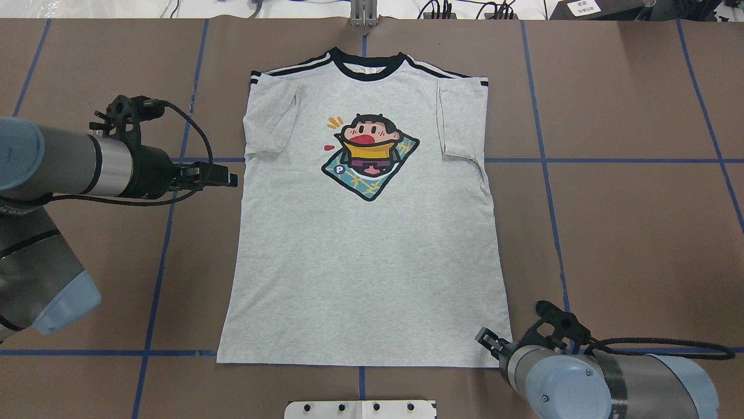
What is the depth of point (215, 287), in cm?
79.5
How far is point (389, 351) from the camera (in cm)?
75.8
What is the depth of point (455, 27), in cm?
103.6
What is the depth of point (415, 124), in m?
0.93
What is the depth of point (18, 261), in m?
0.47
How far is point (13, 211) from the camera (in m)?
0.47
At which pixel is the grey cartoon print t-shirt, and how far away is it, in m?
(365, 232), 0.839 m
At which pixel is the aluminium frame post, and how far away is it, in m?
(363, 13), 0.988 m
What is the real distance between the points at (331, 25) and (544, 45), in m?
0.54
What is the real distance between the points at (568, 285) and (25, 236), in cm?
86.6
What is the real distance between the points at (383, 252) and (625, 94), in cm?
70.2
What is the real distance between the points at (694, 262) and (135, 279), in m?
1.12
